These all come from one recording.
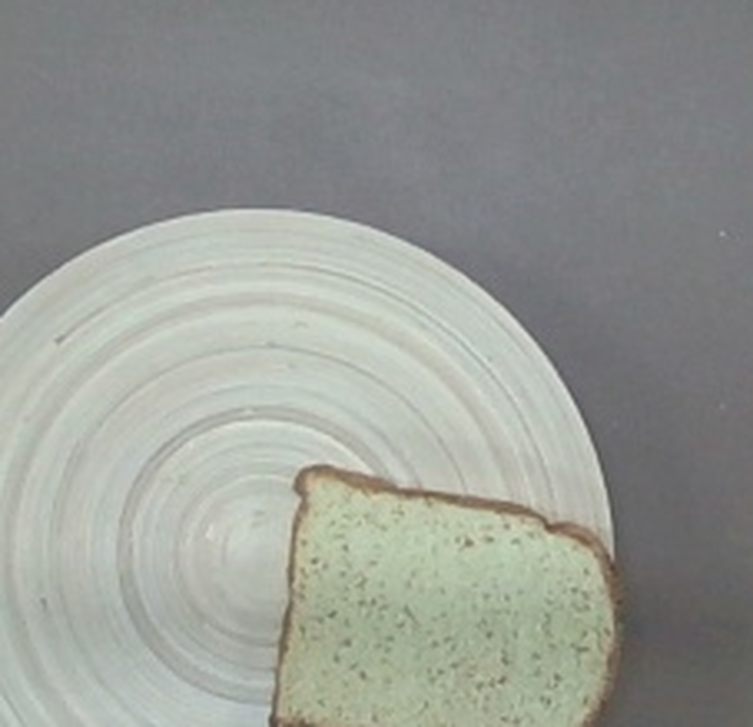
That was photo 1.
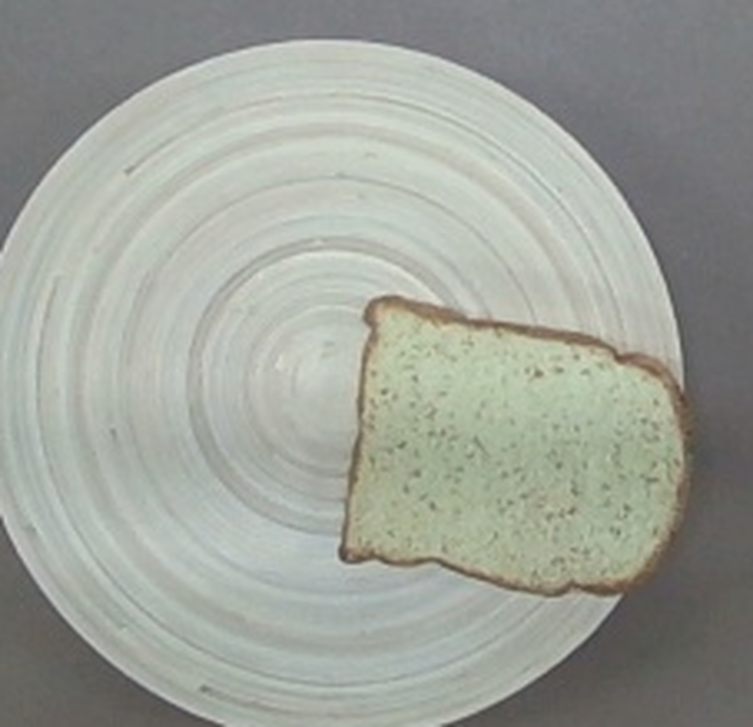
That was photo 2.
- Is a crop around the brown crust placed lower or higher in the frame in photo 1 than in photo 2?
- lower
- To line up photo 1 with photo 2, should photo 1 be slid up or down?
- up
